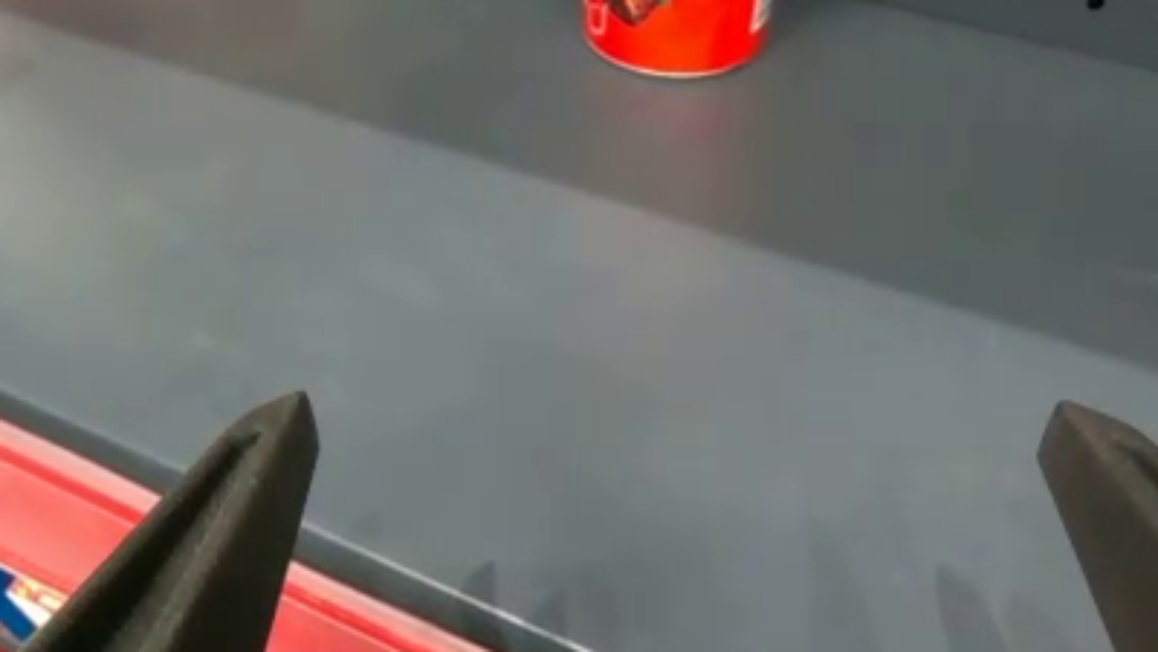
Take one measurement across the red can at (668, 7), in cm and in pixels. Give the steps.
Actual size: about 6.9 cm
Edges: (586, 7), (768, 7)
Size in the image = 768 - 586 = 182 px
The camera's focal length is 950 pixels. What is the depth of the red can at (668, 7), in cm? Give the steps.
Distance from the camera = focal length * actual size / size in the image = 950 * 6.9 / 182 = 36.0 cm
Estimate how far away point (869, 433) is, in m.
0.251
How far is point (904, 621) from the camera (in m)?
0.218
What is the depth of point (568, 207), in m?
0.306
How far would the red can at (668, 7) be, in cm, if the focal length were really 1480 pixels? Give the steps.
Distance from the camera = focal length * actual size / size in the image = 1480 * 6.9 / 182 = 56.1 cm
